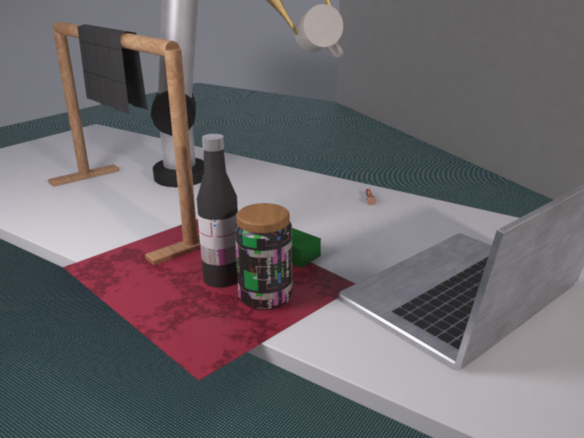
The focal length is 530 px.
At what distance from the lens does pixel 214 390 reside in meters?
1.811

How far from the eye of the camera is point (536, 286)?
2.303 ft

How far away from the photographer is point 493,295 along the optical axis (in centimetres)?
60.8

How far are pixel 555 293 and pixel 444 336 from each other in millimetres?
209

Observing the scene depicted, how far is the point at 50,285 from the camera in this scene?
242.5 centimetres

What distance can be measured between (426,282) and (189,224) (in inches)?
15.79

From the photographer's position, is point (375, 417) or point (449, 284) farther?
point (375, 417)

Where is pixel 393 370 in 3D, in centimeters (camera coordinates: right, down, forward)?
(12.4, 18.5, 65.4)

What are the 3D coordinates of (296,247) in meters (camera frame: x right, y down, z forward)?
(0.007, 0.046, 0.872)

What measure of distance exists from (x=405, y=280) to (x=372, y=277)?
5.0 cm

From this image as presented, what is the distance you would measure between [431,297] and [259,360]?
1.282 meters

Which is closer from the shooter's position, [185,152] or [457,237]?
[185,152]

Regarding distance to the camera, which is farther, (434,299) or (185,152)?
(185,152)

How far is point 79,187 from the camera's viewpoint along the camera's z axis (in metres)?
1.213

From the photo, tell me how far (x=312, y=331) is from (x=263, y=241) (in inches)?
5.45

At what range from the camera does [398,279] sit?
2.706 feet

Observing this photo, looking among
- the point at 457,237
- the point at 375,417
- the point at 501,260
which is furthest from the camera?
the point at 375,417

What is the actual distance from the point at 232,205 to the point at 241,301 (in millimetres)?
140

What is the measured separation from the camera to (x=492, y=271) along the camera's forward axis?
22.62 inches

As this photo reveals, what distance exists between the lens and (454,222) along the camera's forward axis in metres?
1.040

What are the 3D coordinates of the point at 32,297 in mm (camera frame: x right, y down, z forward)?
(-1135, 343, 2338)

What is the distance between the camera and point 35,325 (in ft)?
7.051

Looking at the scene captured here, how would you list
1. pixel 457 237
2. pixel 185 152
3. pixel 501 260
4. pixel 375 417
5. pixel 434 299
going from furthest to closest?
pixel 375 417
pixel 457 237
pixel 185 152
pixel 434 299
pixel 501 260
